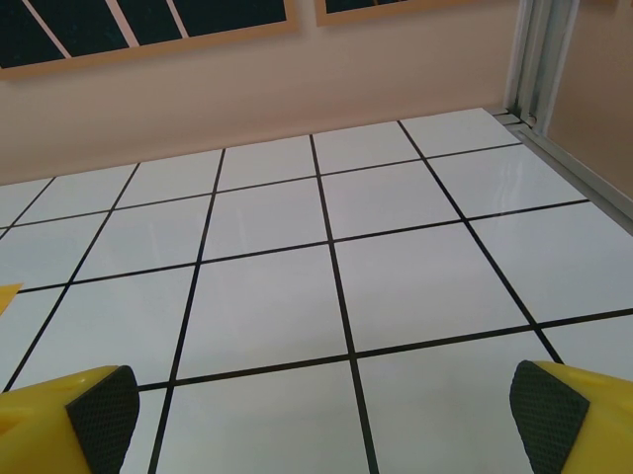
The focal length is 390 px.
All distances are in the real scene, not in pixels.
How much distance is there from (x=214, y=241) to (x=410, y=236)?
0.152m

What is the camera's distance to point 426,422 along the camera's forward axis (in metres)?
0.179

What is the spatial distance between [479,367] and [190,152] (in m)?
0.410

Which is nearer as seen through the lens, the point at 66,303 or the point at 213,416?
the point at 213,416

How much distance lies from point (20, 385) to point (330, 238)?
0.702 ft

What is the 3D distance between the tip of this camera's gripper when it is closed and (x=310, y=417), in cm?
10.8

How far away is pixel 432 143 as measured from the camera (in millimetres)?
389

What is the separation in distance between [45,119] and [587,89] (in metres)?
0.588

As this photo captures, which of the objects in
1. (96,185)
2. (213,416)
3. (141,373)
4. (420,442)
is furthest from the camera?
(96,185)

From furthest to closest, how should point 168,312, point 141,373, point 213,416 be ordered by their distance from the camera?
point 168,312 > point 141,373 > point 213,416

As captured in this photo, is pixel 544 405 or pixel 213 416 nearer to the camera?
pixel 544 405

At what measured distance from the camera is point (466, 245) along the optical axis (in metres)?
0.268

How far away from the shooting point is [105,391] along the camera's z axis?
3.21 inches

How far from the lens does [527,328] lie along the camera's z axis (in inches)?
8.28

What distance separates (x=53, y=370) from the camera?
9.07 inches

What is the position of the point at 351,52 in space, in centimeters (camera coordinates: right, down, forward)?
(4.0, -21.1, 43.5)

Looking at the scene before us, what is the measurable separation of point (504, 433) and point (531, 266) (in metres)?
0.114

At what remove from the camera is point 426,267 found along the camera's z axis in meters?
0.257

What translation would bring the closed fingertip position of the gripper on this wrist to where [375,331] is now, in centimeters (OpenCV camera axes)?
(3.2, 1.7, 12.9)

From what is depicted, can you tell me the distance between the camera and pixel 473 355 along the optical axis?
202 mm

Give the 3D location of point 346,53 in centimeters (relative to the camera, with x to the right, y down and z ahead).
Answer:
(3.4, -21.0, 43.5)

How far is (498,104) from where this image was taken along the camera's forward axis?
18.97 inches

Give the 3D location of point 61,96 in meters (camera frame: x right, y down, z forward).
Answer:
(-0.284, -0.162, 0.432)

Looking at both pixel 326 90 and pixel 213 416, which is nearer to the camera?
pixel 213 416

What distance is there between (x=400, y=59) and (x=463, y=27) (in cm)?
7.5

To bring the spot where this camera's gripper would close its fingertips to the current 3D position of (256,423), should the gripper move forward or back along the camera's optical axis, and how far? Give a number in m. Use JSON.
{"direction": "forward", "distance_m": 0.096}

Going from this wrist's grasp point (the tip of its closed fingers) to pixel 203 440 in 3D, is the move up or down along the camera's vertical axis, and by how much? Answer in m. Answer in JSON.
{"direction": "down", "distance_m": 0.061}
